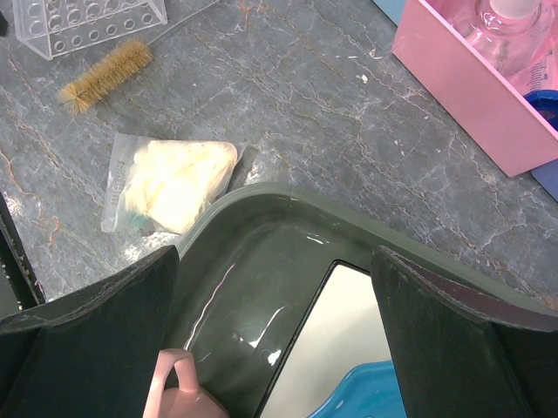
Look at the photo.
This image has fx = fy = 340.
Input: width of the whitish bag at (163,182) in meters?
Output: 0.103
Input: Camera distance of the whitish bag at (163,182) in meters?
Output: 0.285
